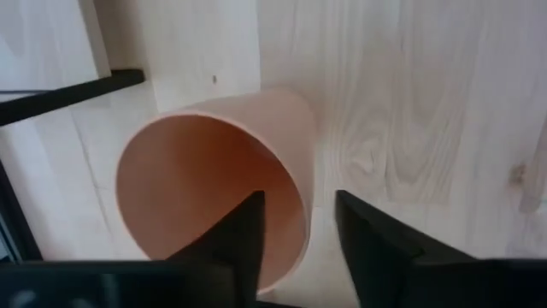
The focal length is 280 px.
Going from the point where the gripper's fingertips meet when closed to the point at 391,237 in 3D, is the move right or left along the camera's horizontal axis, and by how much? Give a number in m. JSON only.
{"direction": "right", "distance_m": 0.018}

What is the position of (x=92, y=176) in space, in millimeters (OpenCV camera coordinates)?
(-181, 20, 271)

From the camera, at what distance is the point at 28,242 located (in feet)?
1.063

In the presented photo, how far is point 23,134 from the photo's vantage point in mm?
272

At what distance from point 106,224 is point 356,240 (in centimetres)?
29.1

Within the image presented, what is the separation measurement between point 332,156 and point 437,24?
108 millimetres

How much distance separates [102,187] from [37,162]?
77mm

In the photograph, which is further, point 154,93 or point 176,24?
point 154,93

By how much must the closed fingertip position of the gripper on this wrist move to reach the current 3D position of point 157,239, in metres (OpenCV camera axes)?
(-0.058, 0.015, 0.002)

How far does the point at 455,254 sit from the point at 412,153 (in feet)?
0.497

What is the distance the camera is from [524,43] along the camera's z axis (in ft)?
0.532

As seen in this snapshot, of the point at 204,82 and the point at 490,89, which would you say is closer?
the point at 490,89

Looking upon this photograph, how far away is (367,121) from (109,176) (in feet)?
0.790

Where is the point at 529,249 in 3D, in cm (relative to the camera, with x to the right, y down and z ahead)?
(18.8, 6.8, 20.3)

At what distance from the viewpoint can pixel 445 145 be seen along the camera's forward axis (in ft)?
0.626

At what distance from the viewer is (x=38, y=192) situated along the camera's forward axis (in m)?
0.295

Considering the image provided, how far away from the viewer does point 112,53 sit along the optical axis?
22.2 centimetres

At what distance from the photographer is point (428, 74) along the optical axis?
178 mm

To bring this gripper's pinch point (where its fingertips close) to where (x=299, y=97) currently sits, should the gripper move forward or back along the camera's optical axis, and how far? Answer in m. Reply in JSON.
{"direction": "forward", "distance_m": 0.090}

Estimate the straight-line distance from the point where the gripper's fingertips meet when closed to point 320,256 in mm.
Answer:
154

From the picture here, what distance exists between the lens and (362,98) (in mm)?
193

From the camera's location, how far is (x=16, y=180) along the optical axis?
296mm

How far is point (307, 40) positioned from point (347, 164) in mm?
94

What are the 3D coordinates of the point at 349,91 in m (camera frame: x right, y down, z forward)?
(0.051, -0.045, 0.193)

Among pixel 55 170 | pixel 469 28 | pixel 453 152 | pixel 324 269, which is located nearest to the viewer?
pixel 469 28

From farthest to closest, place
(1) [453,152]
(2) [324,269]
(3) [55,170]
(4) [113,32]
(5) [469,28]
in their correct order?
(3) [55,170] > (2) [324,269] > (4) [113,32] > (1) [453,152] > (5) [469,28]

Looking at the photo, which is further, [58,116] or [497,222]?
[58,116]
